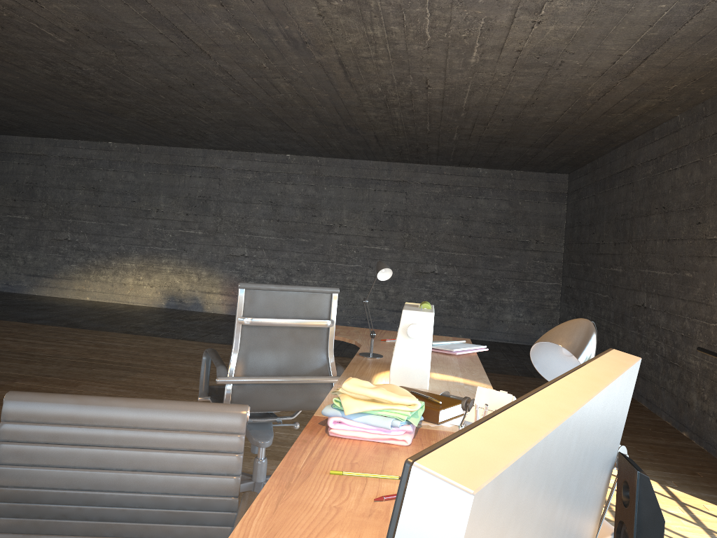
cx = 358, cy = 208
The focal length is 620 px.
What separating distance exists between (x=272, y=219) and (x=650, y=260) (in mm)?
5805

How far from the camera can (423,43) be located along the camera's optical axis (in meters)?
3.93

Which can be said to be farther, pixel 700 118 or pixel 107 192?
pixel 107 192

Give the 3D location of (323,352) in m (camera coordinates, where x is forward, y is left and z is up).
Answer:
(2.67, 0.15, -0.62)

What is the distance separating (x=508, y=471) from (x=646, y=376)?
5.91m

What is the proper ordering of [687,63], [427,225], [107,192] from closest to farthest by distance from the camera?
1. [687,63]
2. [427,225]
3. [107,192]

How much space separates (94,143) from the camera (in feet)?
33.5

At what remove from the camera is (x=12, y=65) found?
546 cm

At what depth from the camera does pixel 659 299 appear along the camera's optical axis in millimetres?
5311

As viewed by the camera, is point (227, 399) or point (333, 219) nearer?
point (227, 399)

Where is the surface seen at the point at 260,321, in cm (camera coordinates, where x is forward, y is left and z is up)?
(253, 40, -46)

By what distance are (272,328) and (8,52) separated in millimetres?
3927

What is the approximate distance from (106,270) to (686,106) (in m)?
8.63

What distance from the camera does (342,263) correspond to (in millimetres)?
9615

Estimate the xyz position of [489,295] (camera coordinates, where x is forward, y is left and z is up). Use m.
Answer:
(9.33, -1.98, -1.31)

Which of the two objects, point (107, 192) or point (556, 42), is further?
point (107, 192)

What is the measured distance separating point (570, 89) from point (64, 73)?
4.39 metres

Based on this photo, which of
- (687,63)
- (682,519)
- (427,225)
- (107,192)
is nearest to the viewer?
(682,519)

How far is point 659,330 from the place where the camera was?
5241mm

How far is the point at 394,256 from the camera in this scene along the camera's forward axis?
31.3 ft

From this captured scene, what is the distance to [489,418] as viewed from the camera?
1.09 feet

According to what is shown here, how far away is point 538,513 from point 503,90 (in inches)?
189

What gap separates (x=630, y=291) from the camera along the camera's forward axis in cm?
607
